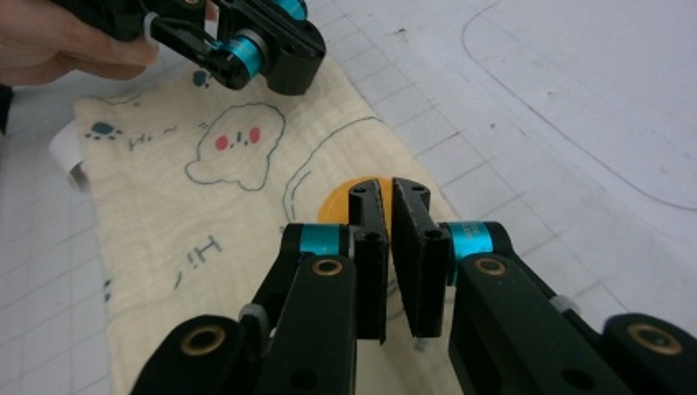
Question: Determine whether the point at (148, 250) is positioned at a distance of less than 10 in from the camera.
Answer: yes

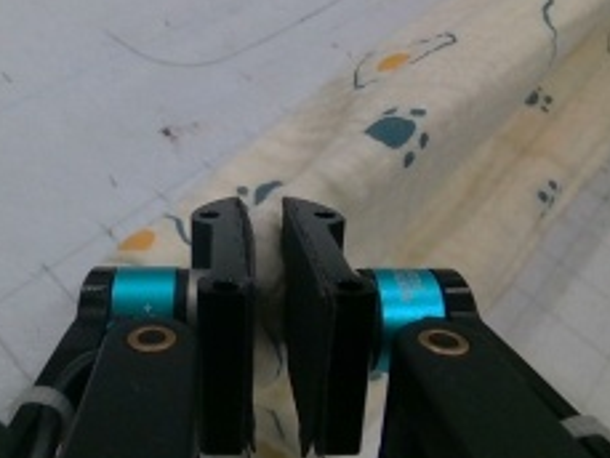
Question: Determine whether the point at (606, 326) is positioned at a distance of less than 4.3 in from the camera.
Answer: no

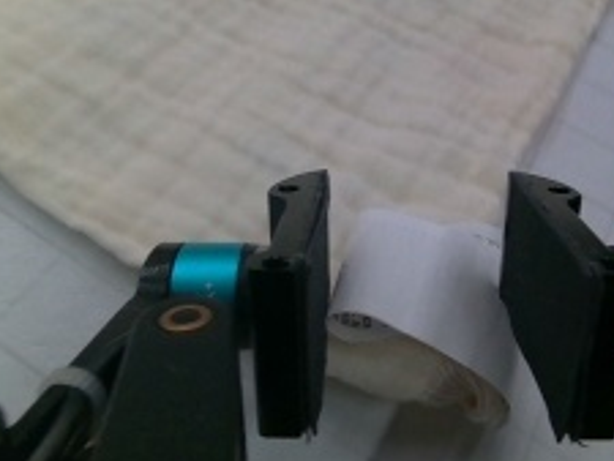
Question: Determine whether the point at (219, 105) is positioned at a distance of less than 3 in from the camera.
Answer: no

